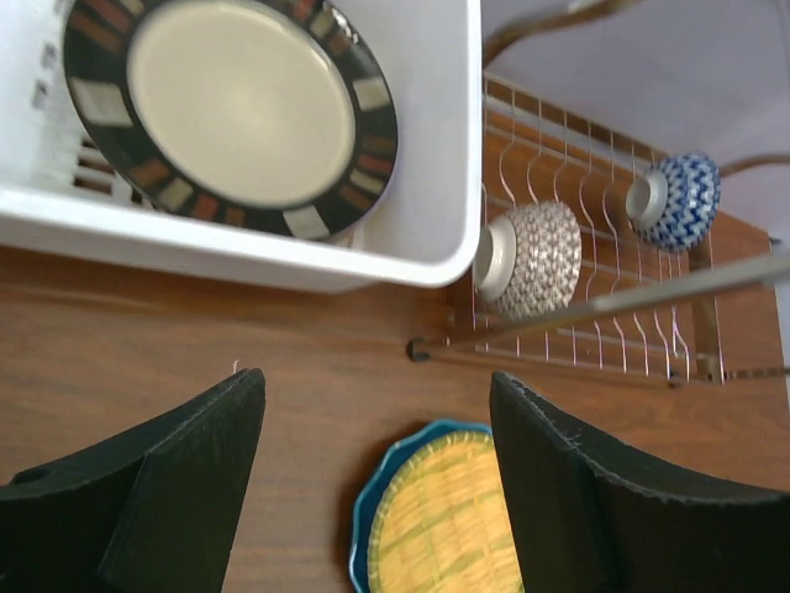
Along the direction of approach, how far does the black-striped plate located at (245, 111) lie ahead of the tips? Around 25 cm forward.
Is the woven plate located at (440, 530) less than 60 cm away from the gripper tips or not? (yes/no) Yes.
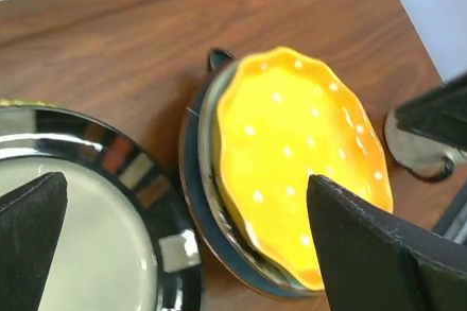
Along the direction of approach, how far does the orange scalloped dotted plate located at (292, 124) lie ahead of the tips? Around 14 cm forward.
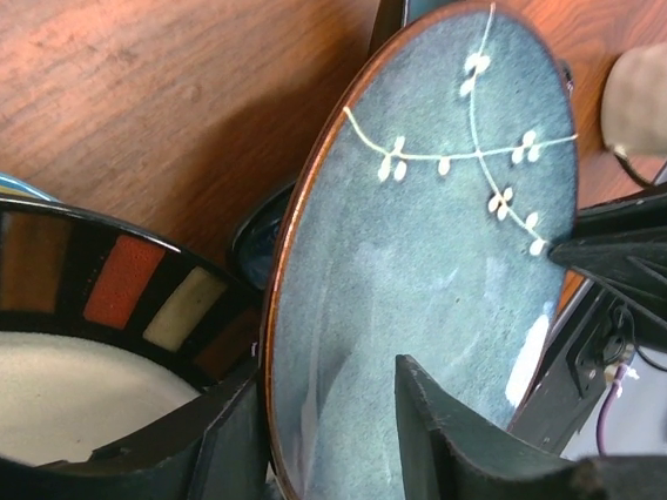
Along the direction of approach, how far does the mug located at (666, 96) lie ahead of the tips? Around 23 cm forward.
